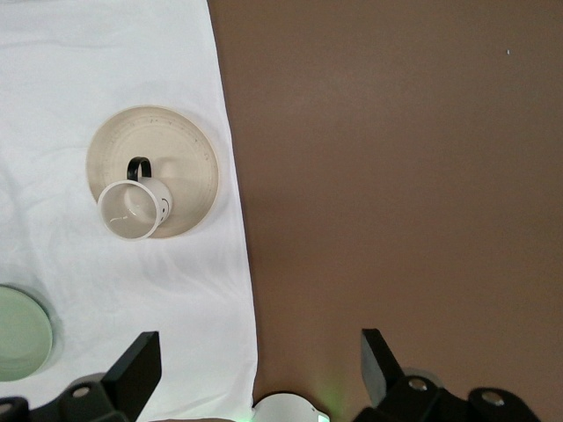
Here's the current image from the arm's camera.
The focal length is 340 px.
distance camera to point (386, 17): 545 mm
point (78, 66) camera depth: 557 mm
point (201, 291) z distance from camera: 635 mm
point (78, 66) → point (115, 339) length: 499 mm
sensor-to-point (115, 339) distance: 656 mm
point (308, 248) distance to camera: 624 mm
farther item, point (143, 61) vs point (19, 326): point (19, 326)
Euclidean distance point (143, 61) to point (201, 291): 412 mm
